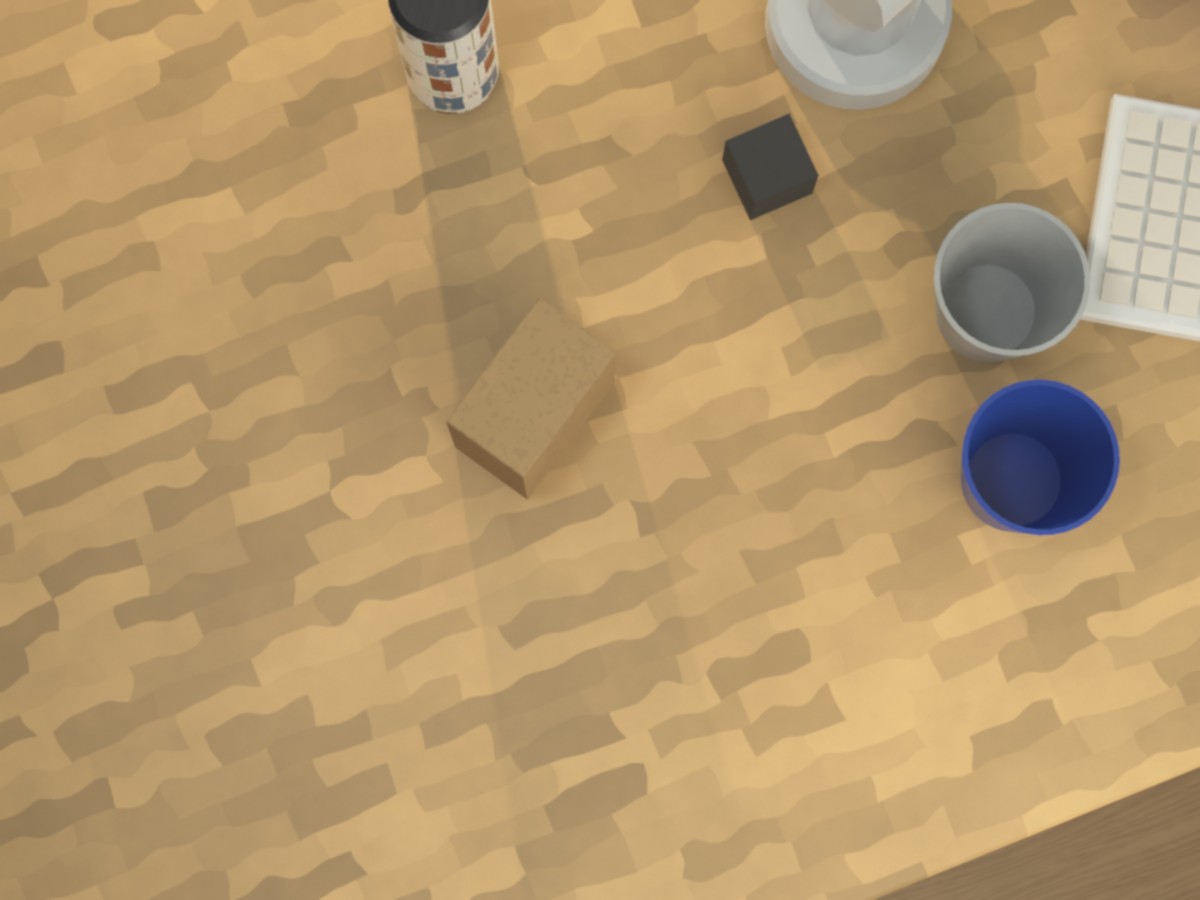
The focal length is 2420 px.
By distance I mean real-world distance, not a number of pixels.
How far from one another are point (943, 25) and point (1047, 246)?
0.143 meters

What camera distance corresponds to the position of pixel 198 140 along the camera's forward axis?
137.7cm

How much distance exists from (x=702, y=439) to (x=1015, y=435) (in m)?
0.174

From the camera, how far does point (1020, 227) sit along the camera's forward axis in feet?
4.293

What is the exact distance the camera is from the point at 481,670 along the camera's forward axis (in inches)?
52.37

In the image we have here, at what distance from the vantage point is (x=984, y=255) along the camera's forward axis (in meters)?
1.348

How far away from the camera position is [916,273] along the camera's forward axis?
1366 mm

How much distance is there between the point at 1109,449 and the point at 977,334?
12.2 cm

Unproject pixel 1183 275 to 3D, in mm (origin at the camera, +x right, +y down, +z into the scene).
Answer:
(325, -97, 1349)

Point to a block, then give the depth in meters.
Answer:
(769, 166), 1.335 meters

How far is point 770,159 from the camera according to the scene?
1.336 m

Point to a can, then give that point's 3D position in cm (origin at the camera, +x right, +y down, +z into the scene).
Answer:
(447, 51), at (-8.0, -20.8, 126.6)

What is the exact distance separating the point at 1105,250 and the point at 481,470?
14.56 inches

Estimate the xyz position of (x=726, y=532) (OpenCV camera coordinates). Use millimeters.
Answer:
(70, 46, 1343)

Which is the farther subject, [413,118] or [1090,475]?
[413,118]

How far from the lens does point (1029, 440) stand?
4.420 ft

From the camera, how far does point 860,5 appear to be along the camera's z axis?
1219 millimetres
